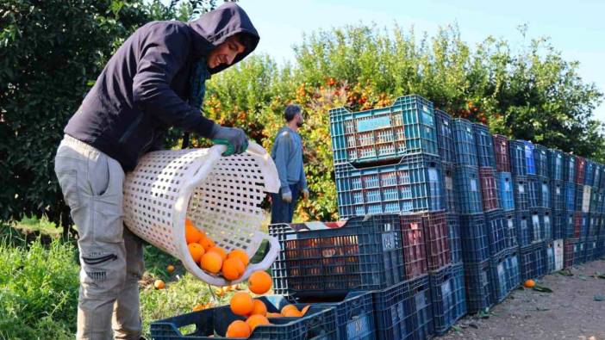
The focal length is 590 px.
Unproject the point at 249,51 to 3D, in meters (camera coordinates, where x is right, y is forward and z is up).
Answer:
(-0.27, 3.06, 0.62)

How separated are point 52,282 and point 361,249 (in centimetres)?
233

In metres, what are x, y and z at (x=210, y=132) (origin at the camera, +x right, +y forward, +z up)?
(-0.44, 2.80, 0.18)

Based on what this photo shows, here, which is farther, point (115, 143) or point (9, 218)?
point (9, 218)

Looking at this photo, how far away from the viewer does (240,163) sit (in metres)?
3.35

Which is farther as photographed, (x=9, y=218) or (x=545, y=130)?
(x=545, y=130)

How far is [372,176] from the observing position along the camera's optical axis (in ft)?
14.7

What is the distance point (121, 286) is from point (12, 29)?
4089mm

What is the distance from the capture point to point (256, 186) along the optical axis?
3385 mm

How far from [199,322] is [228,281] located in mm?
424

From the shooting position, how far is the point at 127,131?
9.39 feet

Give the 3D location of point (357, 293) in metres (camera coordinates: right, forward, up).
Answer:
(0.32, 3.44, -0.72)

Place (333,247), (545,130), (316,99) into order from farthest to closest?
(545,130), (316,99), (333,247)

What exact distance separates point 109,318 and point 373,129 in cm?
248

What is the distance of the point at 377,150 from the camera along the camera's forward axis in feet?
14.7

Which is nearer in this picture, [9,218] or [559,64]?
[9,218]

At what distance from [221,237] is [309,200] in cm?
675

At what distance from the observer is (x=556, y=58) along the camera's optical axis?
13953 millimetres

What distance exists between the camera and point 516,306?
554cm

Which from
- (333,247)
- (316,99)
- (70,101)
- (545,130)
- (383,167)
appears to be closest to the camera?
(333,247)

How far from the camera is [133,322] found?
3.23 m

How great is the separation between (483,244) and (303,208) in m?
5.15

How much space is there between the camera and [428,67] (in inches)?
467
